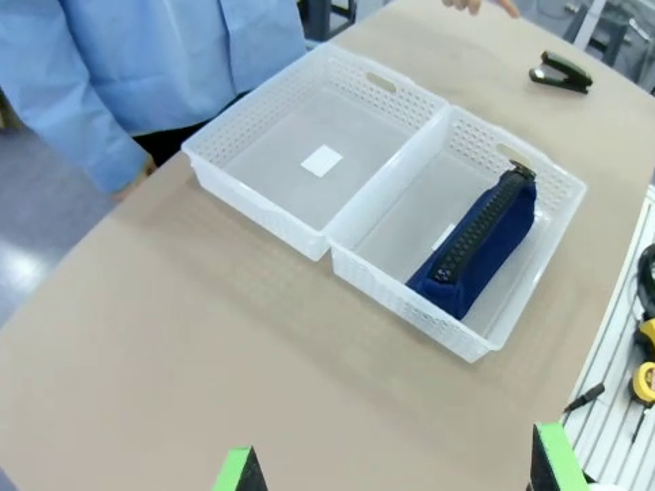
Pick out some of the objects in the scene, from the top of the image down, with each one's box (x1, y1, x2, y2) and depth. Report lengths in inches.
1. white plastic basket: [183, 45, 446, 260]; 25.5 in
2. black stapler: [529, 52, 593, 94]; 32.1 in
3. white plastic basket: [330, 107, 586, 362]; 26.5 in
4. dark blue pencil case: [407, 163, 537, 319]; 19.6 in

